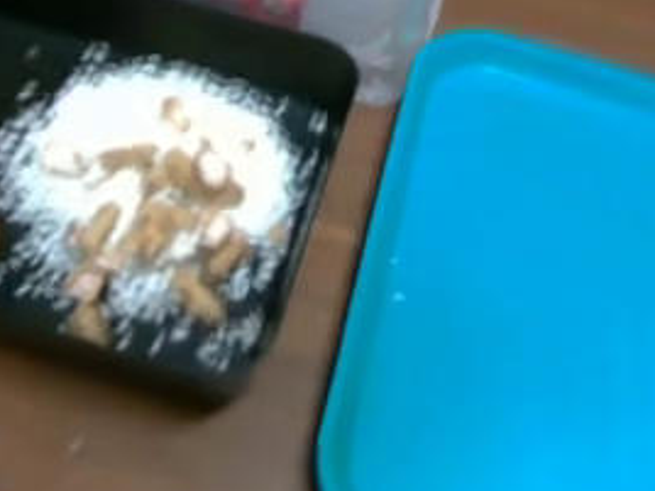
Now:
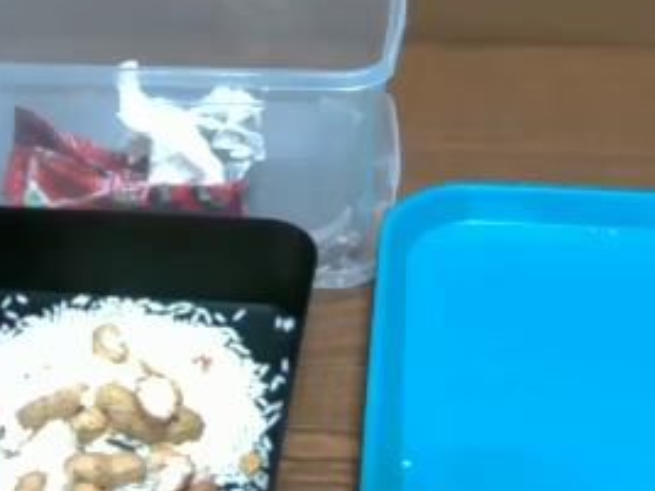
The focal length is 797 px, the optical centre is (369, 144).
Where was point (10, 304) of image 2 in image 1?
[90, 57]
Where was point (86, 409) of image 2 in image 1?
[155, 166]
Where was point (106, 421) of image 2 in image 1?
[169, 178]
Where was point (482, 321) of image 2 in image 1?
[480, 159]
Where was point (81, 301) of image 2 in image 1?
[150, 69]
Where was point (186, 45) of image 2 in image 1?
out of view
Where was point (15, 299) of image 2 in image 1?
[94, 53]
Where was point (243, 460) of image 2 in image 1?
[270, 229]
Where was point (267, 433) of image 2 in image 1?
[291, 213]
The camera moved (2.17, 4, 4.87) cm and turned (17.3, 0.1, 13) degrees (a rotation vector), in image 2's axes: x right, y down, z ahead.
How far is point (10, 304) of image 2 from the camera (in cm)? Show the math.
Same point in image 1: (90, 57)
Lens distortion: small
Corrected for the turn = (90, 57) rotated by (-17.3, -0.1, -13) degrees = (97, 366)
Parallax in x = 97 - 10 = 87 px
Pixels from centre = 97 - 369 = -272 px
Depth = (focal length × move right - pixels from centre × move ahead) / parallax = (797 × 2.17 - (-272) × 4.87) / 87 = (1729.49 - (-1324.64)) / 87 = 3054.13 / 87 = 35.1 cm
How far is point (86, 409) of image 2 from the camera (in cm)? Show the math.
Same point in image 1: (155, 166)
Lens distortion: small
Corrected for the turn = (155, 166) rotated by (-17.3, -0.1, -13) degrees = (179, 467)
Parallax in x = 179 - 86 = 93 px
Pixels from centre = 179 - 369 = -190 px
Depth = (focal length × move right - pixels from centre × move ahead) / parallax = (797 × 2.17 - (-190) × 4.87) / 93 = (1729.49 - (-925.3)) / 93 = 2654.79 / 93 = 28.5 cm
